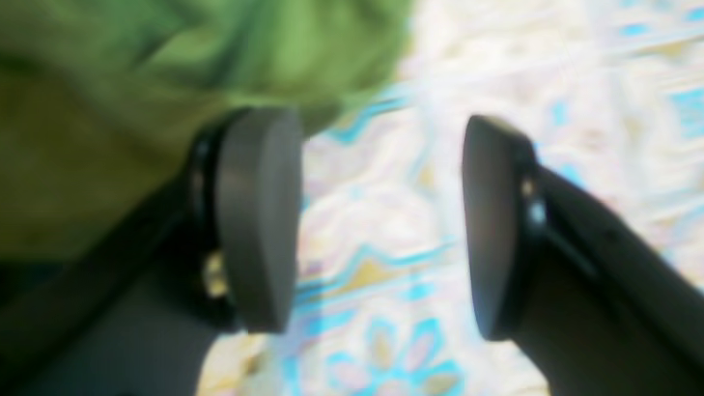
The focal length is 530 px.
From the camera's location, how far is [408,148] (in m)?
0.24

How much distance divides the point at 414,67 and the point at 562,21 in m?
0.08

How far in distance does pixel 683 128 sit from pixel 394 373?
0.609ft

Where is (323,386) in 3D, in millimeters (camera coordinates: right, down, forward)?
(-12, 77, 219)

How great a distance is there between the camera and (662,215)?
0.814 ft

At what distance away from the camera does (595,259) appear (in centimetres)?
7.3

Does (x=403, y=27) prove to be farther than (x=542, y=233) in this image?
Yes

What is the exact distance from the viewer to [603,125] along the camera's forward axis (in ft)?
0.82

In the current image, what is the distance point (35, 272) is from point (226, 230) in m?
0.16

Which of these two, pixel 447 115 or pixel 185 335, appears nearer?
pixel 185 335

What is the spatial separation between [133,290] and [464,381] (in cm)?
18.4

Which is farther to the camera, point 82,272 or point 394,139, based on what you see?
point 394,139

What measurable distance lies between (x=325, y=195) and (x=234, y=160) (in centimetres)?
14.4

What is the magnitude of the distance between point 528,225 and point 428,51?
180 millimetres

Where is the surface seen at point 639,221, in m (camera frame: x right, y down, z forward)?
(0.137, 0.011, 0.246)

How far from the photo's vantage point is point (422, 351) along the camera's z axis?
8.90 inches

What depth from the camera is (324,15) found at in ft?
0.79

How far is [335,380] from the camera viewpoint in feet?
0.72

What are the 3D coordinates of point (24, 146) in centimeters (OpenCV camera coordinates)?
(-12.3, -2.0, 20.2)

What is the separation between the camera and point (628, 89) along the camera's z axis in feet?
0.84

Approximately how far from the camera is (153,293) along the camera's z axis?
78mm
